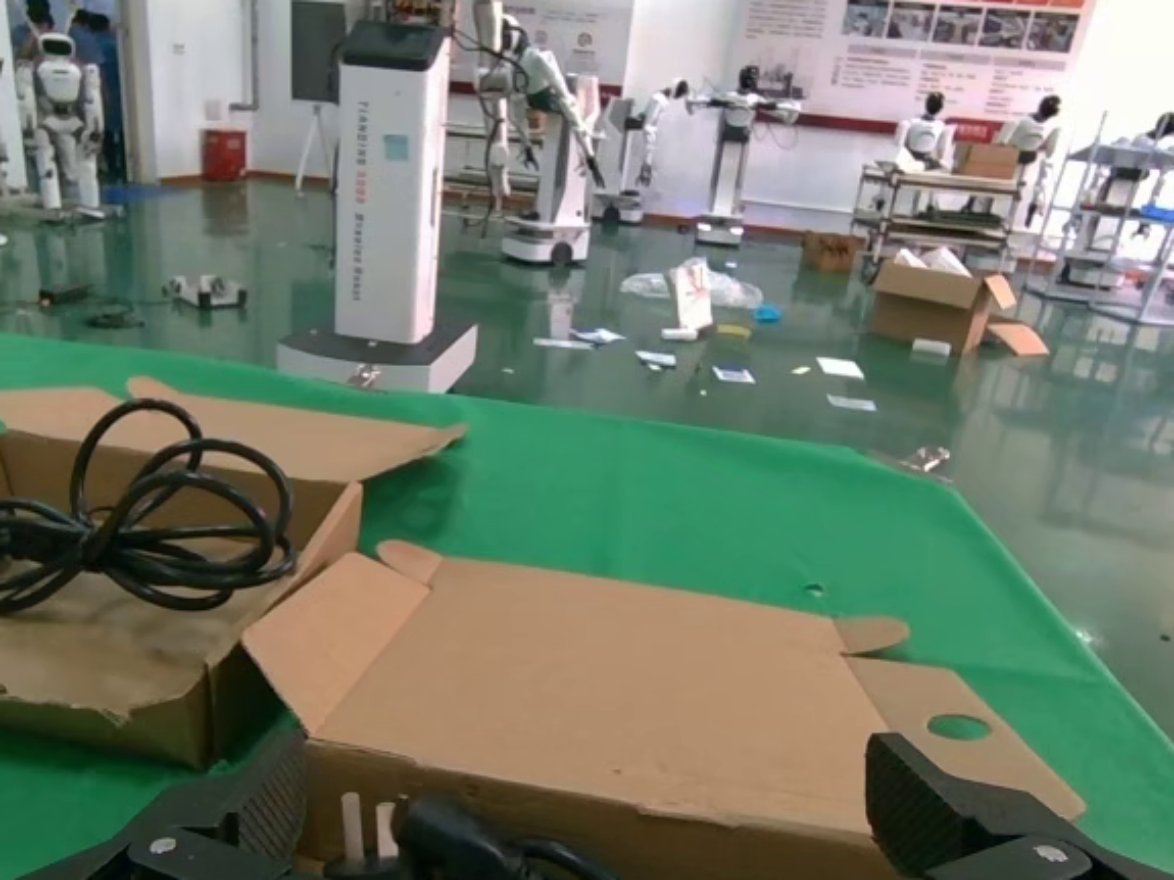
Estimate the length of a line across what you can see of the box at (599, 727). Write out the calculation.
Physical size ≈ 30.3 cm
Opposite edges: (279, 692), (1058, 779)
Size in pixels = √((1058 - 279)² + (779 - 692)²) = 784 px
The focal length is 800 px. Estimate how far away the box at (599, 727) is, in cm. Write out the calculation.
Depth = focal length × physical size / size in pixels = 800 × 30.3 / 784 = 30.9 cm
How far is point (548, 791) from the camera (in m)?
0.277
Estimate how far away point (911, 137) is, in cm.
631.8
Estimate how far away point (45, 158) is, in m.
5.157
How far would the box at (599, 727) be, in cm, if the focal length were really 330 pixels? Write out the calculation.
Depth = focal length × physical size / size in pixels = 330 × 30.3 / 784 = 12.8 cm
